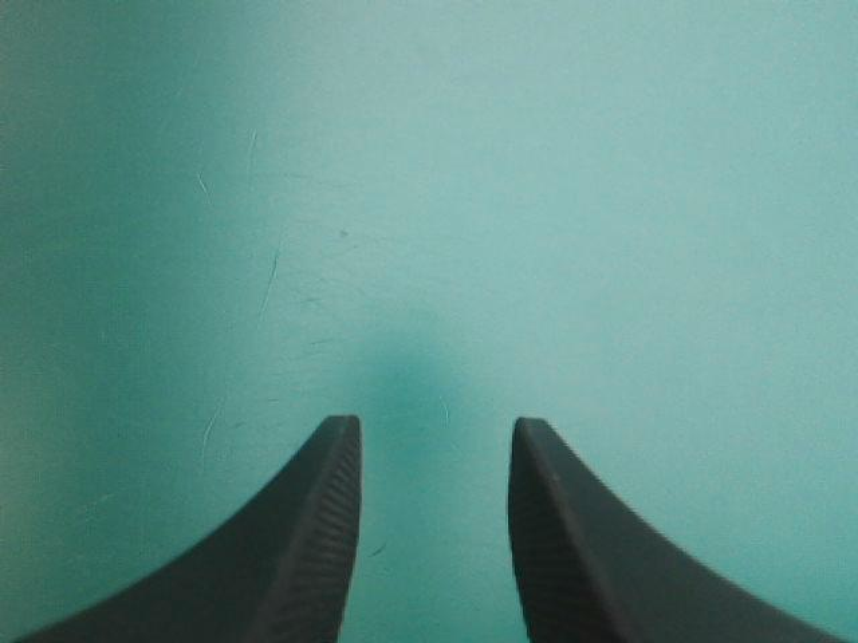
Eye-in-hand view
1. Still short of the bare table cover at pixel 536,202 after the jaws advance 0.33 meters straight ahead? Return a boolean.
False
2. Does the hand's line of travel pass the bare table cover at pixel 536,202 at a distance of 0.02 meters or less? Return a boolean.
False
